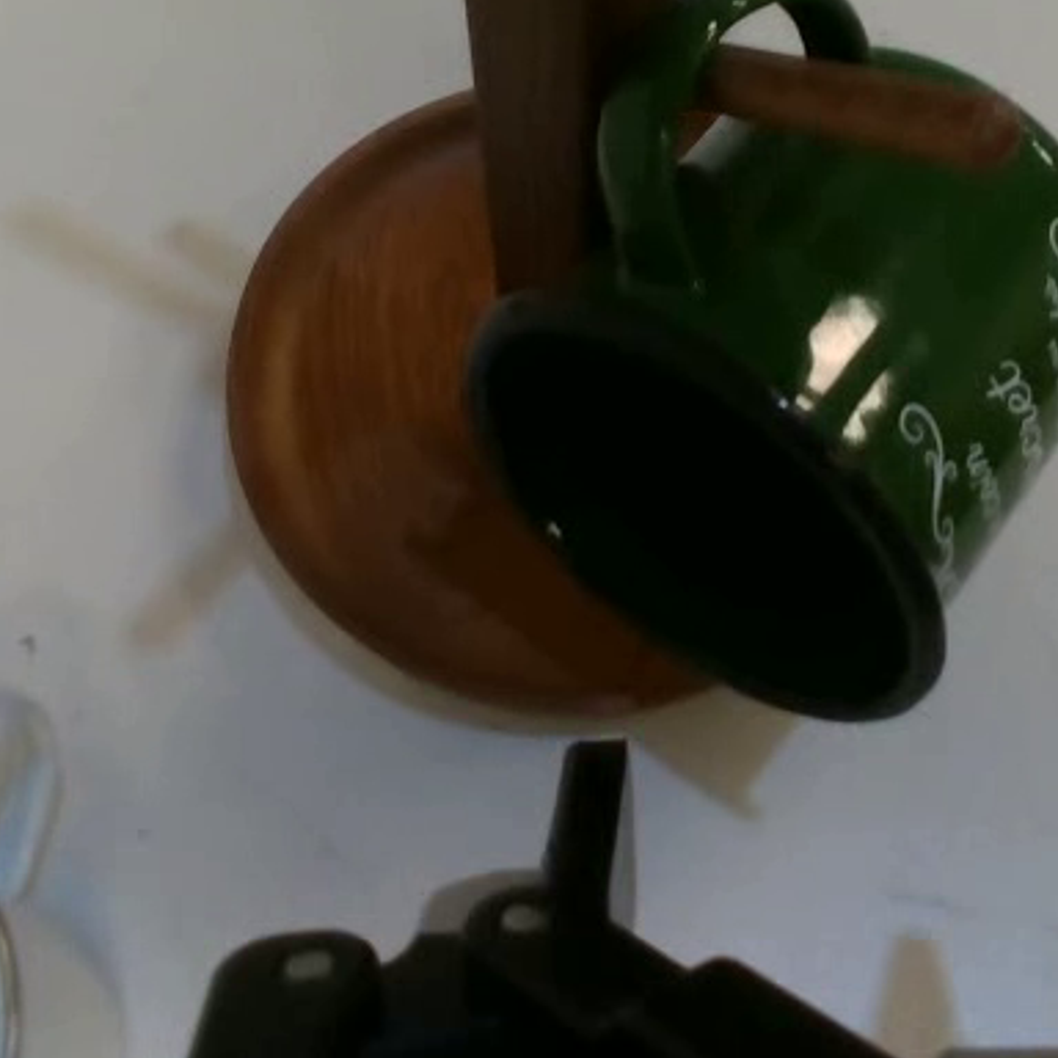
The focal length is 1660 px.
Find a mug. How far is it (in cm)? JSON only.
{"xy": [772, 431], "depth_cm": 22.7}
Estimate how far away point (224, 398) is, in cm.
37.6
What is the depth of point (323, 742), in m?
0.347
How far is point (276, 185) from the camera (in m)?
0.398
